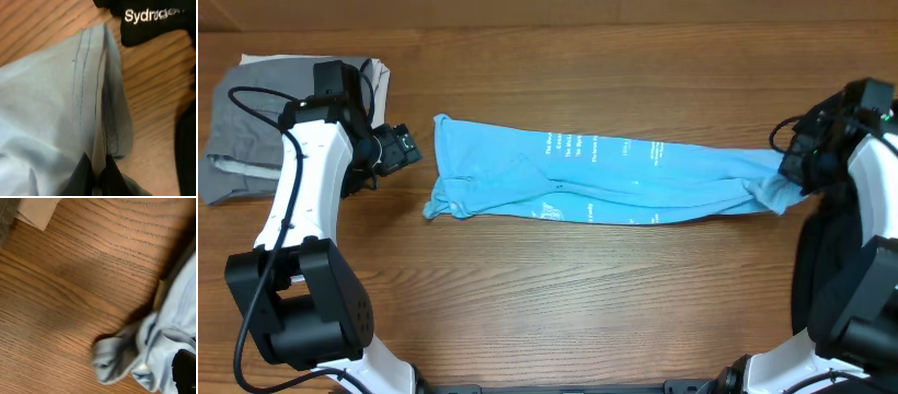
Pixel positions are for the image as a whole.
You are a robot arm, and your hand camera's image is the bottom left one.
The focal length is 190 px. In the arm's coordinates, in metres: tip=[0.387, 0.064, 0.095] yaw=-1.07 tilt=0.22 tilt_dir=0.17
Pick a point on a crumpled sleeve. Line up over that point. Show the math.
Crumpled sleeve: pixel (116, 355)
Where the gripper would land: (75, 297)
Error right in the image ~ 0.044 m
Error up in the image ~ -0.067 m
Image right, in the arm's axes = (cos(yaw), sin(yaw)) = (cos(-1.07), sin(-1.07)) = (0.480, -0.877)
Image up, in the arm's axes = (-sin(yaw), cos(yaw)) = (0.877, 0.480)
Move = error right * image right + error up * image up = 0.044 * (0.480, -0.877) + (-0.067) * (0.877, 0.480) = (-0.038, -0.071) m
New position = tip + move = (0.387, 0.064) + (-0.038, -0.071) = (0.349, -0.007) m
Distance to move = sqrt((-0.038)**2 + (-0.071)**2) = 0.081 m
Lined up before the move (within 0.02 m)? 0.081 >= 0.02, so no
